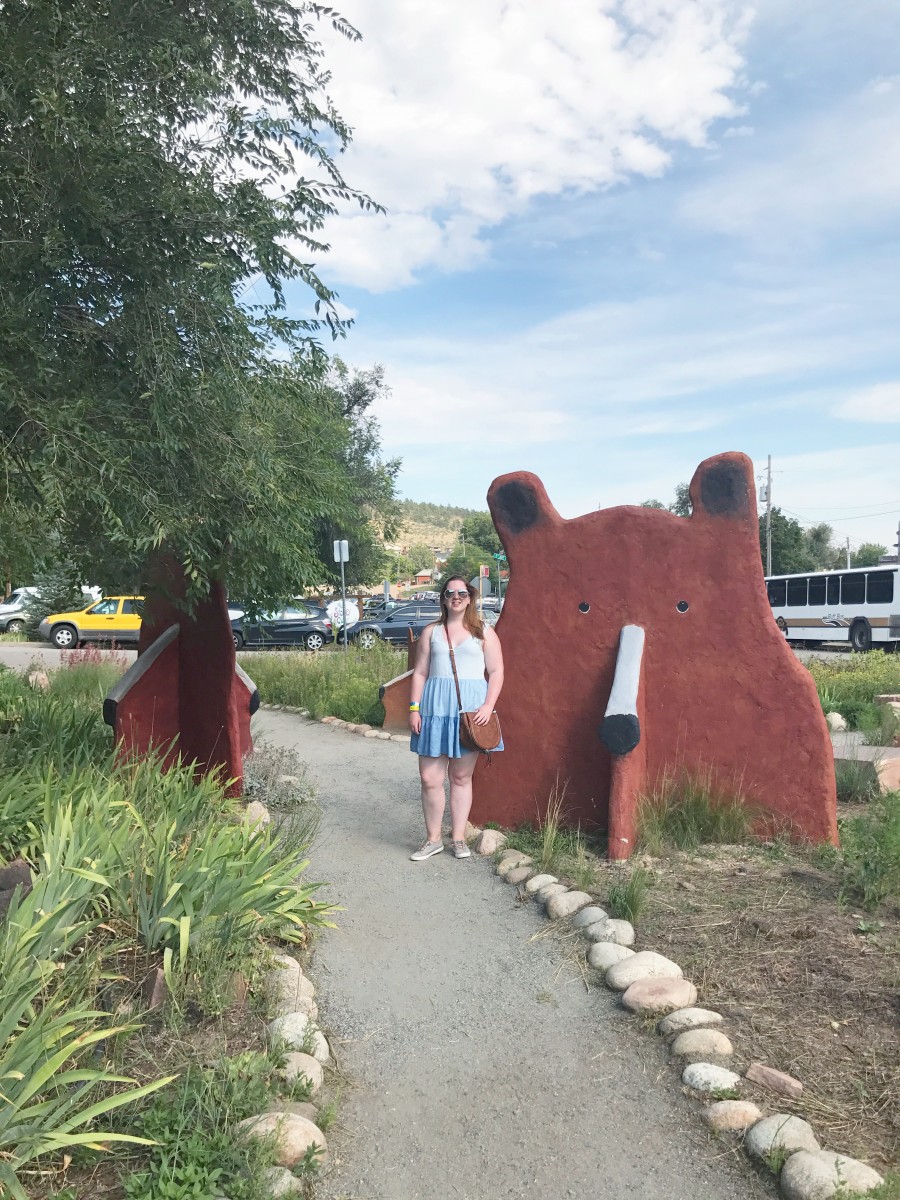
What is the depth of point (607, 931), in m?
4.152
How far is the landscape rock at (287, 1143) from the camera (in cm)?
264.3
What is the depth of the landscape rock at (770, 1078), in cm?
297.3
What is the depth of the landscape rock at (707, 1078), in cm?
302.1
